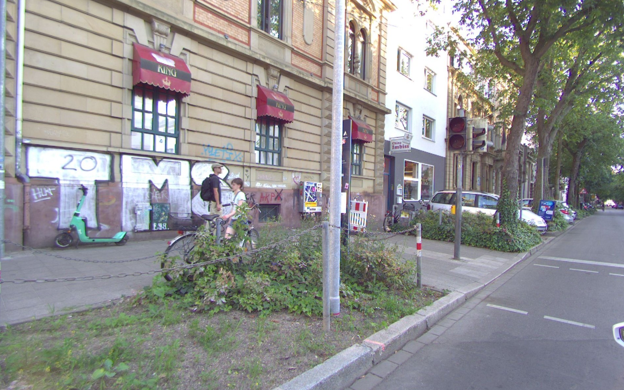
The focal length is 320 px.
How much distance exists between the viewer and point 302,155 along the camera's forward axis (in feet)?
38.0

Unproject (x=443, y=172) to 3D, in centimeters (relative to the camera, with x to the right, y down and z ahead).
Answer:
(893, -148, 2192)

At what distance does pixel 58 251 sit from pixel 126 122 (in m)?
2.94

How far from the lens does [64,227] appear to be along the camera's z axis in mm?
6307

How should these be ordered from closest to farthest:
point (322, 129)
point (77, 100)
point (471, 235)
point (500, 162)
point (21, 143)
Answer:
point (21, 143)
point (77, 100)
point (471, 235)
point (500, 162)
point (322, 129)

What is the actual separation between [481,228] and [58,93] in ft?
35.6

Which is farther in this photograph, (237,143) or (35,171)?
(237,143)

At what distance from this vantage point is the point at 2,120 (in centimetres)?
574

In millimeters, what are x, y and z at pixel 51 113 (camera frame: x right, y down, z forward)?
(-5046, -1510, 6321)

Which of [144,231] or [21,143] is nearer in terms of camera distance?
[21,143]

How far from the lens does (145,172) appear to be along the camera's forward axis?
7586mm

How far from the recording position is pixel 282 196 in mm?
10735

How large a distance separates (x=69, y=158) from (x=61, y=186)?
0.57m

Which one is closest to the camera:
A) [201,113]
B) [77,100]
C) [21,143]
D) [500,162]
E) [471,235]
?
[21,143]

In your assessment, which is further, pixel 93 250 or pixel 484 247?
pixel 484 247

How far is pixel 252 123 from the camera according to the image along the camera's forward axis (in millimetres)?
9903

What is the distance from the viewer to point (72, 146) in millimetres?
6592

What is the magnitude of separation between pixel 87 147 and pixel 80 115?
631 mm

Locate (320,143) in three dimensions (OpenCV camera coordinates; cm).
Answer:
(33, -185, 1217)

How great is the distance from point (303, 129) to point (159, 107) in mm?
5015

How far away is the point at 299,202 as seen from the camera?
36.8 feet

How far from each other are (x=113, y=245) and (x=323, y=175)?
7449 millimetres

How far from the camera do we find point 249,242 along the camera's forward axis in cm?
513
